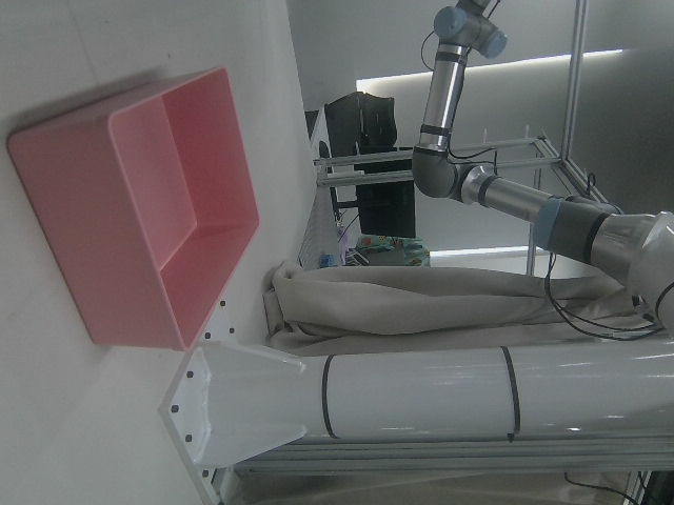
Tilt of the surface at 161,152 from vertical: 90°
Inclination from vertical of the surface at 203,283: 1°
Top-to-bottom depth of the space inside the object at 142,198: 9.8 cm
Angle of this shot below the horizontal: 8°
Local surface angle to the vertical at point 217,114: 1°
